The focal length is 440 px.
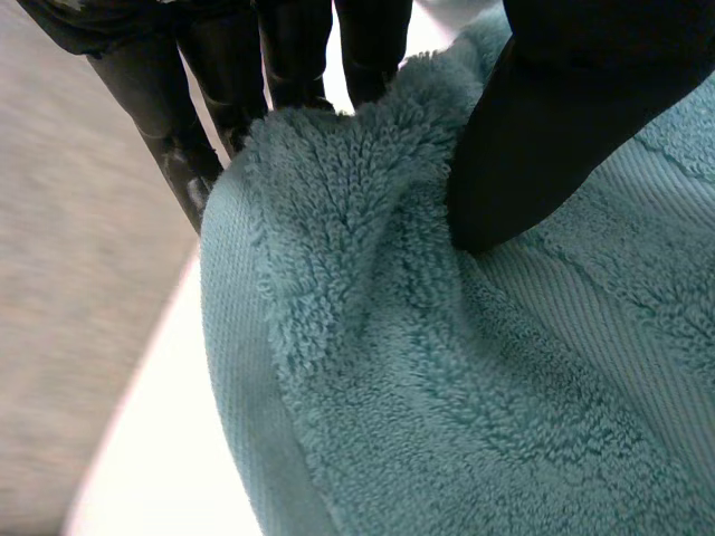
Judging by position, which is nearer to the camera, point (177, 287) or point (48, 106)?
point (48, 106)

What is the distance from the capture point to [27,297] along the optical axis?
20.06 inches

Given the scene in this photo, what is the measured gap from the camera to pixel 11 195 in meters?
0.487

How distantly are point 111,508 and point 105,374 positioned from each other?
0.558ft

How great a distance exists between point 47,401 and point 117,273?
177 millimetres

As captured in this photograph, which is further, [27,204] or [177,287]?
[177,287]

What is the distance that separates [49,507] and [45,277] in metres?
0.296

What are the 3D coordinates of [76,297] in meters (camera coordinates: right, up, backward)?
(-0.349, -0.032, -0.538)

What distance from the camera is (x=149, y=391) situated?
1.724 ft

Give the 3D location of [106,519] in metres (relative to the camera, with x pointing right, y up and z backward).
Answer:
(-0.270, -0.267, -0.466)

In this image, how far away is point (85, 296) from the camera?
0.543 m

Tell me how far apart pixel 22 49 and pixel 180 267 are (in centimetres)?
29.4

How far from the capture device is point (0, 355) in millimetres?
504

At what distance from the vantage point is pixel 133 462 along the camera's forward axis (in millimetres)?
472

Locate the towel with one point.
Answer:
[447, 391]

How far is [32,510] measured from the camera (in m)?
0.543

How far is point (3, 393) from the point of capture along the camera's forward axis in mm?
511
